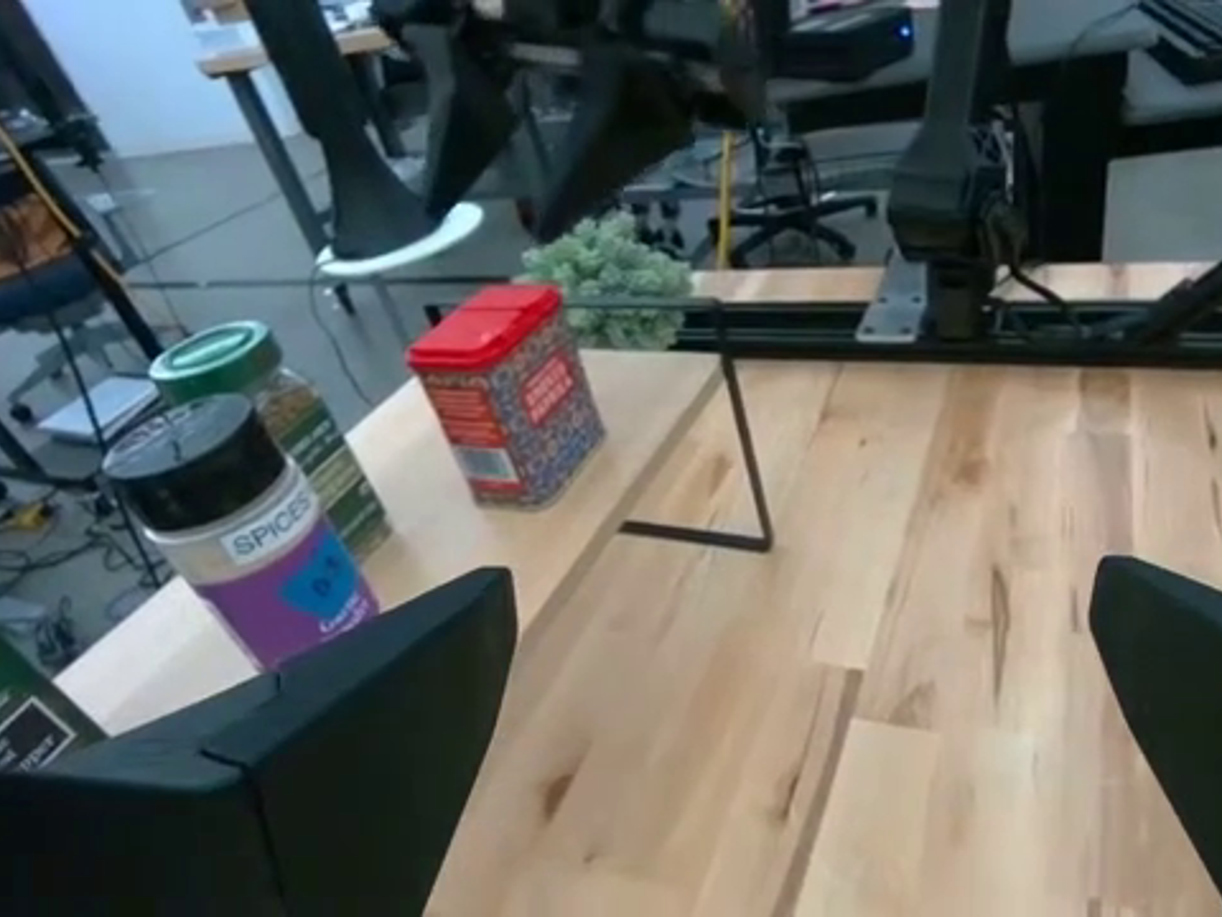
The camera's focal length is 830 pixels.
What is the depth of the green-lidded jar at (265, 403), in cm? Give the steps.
True size ≈ 9.7 cm
Opposite edges: (189, 340), (378, 498)
Size in pixels = sqrt((378 - 189)^2 + (498 - 340)^2) = 246 px
Distance = focal length * true size / size in pixels = 830 * 9.7 / 246 = 32.7 cm
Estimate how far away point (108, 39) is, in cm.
407.7
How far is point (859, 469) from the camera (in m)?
0.59
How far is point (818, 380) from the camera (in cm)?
69.8
